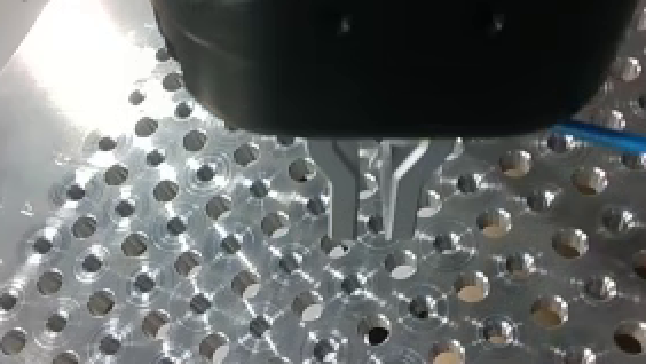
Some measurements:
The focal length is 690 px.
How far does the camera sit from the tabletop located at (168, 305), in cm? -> 20.2
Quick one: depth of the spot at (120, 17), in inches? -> 10.5
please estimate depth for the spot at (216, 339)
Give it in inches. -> 7.6
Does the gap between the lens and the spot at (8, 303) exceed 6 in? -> Yes.
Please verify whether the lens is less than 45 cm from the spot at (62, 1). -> Yes.
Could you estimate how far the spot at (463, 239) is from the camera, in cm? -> 19.3
